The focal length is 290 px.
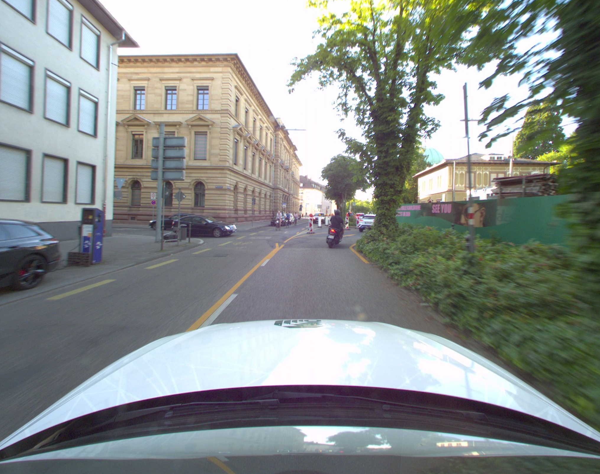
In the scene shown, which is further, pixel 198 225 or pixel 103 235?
pixel 198 225

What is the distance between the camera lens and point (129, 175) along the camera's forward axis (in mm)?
27552

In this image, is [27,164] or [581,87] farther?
[27,164]

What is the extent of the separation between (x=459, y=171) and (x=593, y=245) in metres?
50.4

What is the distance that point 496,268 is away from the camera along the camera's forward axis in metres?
4.87

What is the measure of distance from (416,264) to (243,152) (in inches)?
1156

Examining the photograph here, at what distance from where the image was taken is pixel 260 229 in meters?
27.2

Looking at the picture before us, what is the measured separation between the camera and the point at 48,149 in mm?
11548

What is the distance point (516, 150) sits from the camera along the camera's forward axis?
360cm

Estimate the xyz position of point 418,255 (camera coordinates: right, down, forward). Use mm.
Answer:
(2914, 418, 7243)

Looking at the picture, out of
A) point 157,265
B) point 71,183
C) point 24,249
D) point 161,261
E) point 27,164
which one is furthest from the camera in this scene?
point 71,183

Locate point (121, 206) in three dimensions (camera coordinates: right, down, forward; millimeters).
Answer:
(-17632, -3030, 27767)

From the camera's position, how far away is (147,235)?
62.7 feet

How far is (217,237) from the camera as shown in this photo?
18.4 metres

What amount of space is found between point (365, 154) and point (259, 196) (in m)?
30.4

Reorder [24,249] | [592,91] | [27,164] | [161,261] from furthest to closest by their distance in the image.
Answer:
[27,164]
[161,261]
[24,249]
[592,91]

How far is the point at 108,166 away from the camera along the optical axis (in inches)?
609

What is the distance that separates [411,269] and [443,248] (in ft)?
5.49

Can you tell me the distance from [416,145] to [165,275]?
9386 millimetres

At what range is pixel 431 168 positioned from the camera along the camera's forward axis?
51.4 metres

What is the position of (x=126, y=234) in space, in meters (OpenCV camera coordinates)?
(-11.96, -0.23, 19.53)

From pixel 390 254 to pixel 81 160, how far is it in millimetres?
14809

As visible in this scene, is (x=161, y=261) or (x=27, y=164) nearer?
(x=161, y=261)
